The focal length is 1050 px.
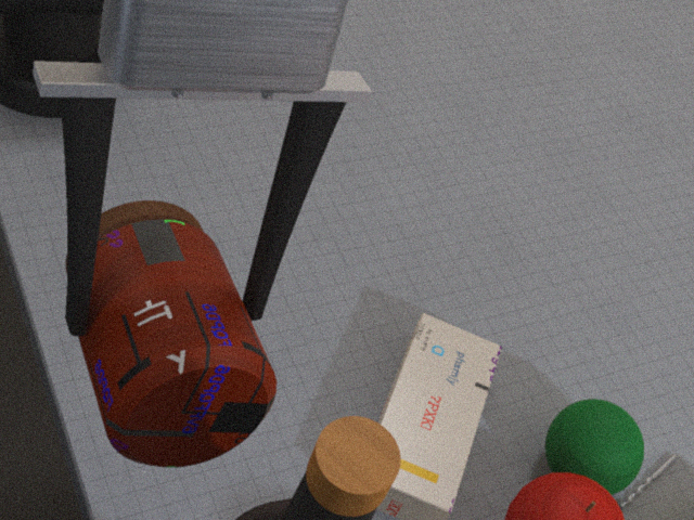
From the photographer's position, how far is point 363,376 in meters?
0.745

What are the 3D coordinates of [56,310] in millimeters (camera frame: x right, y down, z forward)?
(-197, 34, 723)

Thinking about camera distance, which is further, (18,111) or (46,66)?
(18,111)

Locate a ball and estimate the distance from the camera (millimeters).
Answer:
(595, 443), 679 millimeters

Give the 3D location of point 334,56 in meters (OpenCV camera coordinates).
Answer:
(-0.011, -0.185, 0.954)

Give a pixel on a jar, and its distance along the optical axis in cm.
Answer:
(170, 340), 41.6 cm

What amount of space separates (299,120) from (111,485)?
33.3 centimetres

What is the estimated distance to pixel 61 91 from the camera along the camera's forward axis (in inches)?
14.34

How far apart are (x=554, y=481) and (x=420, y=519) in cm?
9.0

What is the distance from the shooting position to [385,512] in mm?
682

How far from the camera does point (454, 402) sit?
0.708 m

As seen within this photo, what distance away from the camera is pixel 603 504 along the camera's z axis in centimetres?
64.1

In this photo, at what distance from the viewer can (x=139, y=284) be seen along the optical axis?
44.0cm

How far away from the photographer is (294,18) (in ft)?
1.217

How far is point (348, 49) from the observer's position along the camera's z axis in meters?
0.966

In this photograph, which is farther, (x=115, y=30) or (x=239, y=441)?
(x=239, y=441)

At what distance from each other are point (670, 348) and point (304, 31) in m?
0.550

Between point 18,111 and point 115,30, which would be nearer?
point 115,30

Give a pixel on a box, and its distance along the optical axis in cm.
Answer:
[435, 416], 69.7 cm

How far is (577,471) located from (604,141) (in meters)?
0.389
